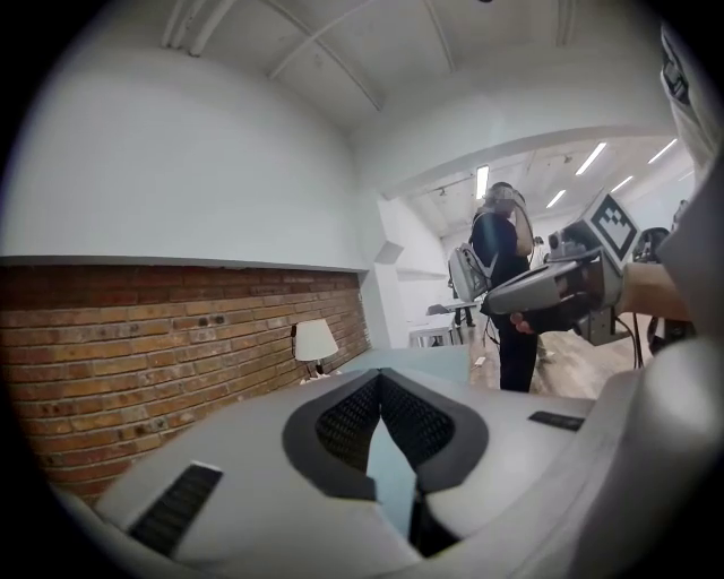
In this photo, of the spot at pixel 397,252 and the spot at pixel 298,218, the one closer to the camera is the spot at pixel 298,218.
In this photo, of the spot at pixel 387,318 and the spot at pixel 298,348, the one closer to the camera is the spot at pixel 298,348.
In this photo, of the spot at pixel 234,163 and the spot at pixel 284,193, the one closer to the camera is the spot at pixel 234,163.
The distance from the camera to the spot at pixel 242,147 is 23.4 in.
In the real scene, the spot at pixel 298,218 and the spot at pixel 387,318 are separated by 37.9 in, point to point.
